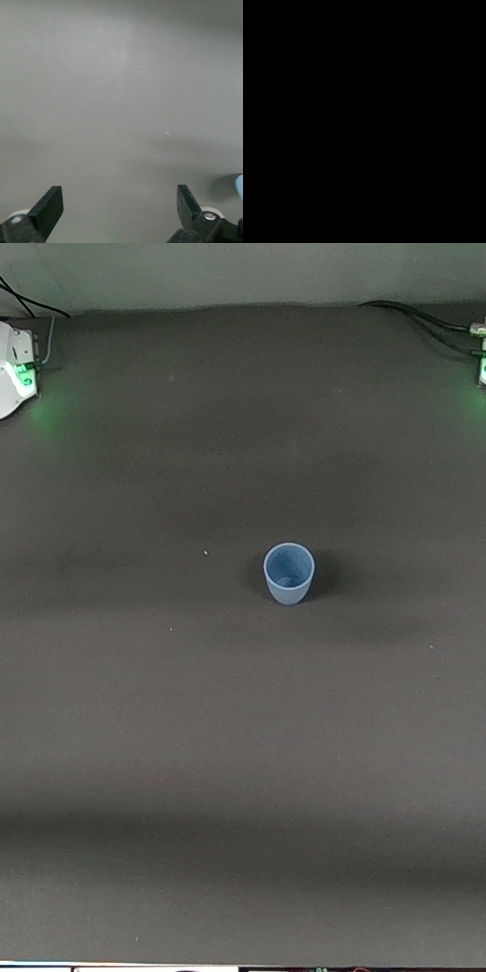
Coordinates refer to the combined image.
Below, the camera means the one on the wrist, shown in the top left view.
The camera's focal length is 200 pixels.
(1) Determine the distance from pixel (231, 81) to pixel (71, 138). (in inches) Reply in plain English.
Solution: Between pixel (231, 81) and pixel (71, 138), the distance is 18 in.
(2) Need depth of pixel (41, 201) from the camera. (in inches) Reply in plain English.
Solution: From the viewpoint of this photo, pixel (41, 201) is 5 in away.
(3) Is it more than 35 in from the camera to pixel (231, 81)?
Solution: no
(4) How far off is pixel (78, 158) from whoever took this picture? (in inches) Reply in plain English.
Solution: The z-distance from the camera to pixel (78, 158) is 22 in.
(5) Pixel (71, 138): less than 42 in from camera?
Solution: yes
(6) Is distance camera to pixel (119, 117) smaller than 35 in?
Solution: yes
(7) Next, the distance between pixel (144, 169) and pixel (119, 117). (in inches) Reply in plain English.
Solution: From pixel (144, 169) to pixel (119, 117) it is 6 in.
